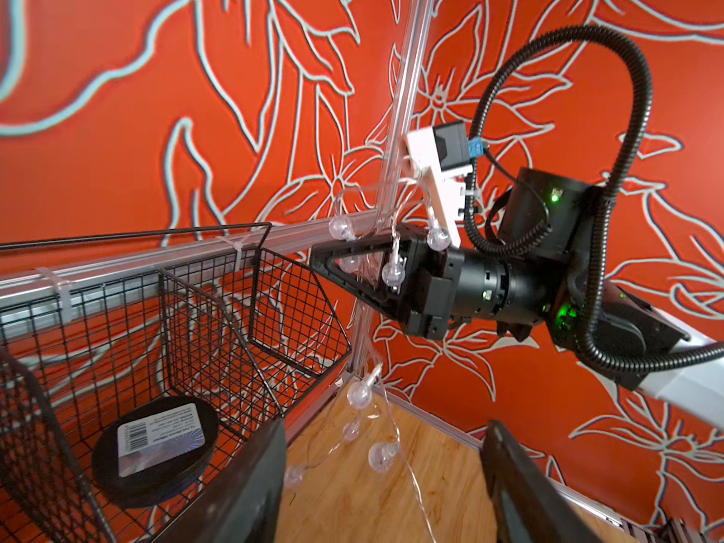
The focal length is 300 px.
Question: Out of the spot at <573, 155> and the spot at <359, 269>, which is closer in?
Answer: the spot at <359, 269>

Question: Out of the spot at <228, 436> and the spot at <408, 491>, which is closer in?
Answer: the spot at <228, 436>

Question: Out of the spot at <437, 144> and the spot at <182, 230>, which is closer in?
Answer: the spot at <437, 144>

